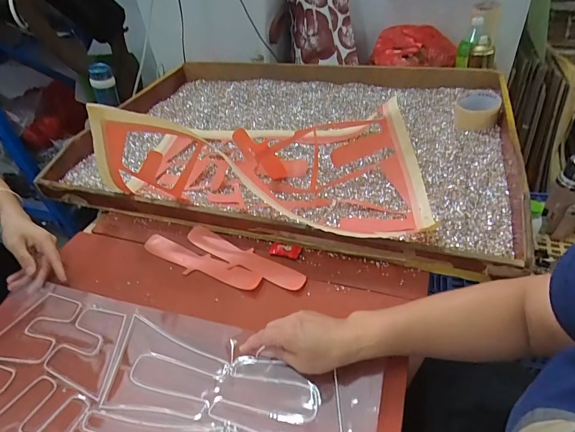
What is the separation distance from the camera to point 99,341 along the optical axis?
503mm

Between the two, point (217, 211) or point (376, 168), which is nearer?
point (217, 211)

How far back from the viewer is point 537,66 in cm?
124.6

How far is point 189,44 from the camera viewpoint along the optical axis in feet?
4.049

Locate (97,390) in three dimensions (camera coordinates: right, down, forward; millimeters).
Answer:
(-235, 216, 461)

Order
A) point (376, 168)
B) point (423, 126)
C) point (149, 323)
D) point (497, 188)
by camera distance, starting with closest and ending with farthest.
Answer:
1. point (149, 323)
2. point (497, 188)
3. point (376, 168)
4. point (423, 126)

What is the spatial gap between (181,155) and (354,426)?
0.658 m

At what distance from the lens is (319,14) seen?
1.109 meters

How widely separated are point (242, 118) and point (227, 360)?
66.0 centimetres

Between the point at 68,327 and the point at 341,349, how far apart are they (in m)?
0.386

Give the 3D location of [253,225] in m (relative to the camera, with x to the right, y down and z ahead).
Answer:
(-0.057, 0.016, 0.620)

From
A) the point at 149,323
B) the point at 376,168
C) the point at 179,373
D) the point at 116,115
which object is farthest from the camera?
the point at 376,168

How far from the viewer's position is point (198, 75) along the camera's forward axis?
46.75 inches

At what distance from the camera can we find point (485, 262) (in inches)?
20.06

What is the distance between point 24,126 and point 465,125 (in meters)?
2.007

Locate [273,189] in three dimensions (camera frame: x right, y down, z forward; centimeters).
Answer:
(-2.7, -5.1, 71.7)

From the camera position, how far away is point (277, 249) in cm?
58.9

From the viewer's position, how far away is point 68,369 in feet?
1.591

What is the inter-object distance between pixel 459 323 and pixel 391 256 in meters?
0.158

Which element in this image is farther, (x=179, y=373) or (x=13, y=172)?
(x=13, y=172)

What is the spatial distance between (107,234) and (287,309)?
377 millimetres

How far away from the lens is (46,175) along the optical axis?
77.1 cm

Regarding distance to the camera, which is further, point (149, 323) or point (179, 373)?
point (149, 323)
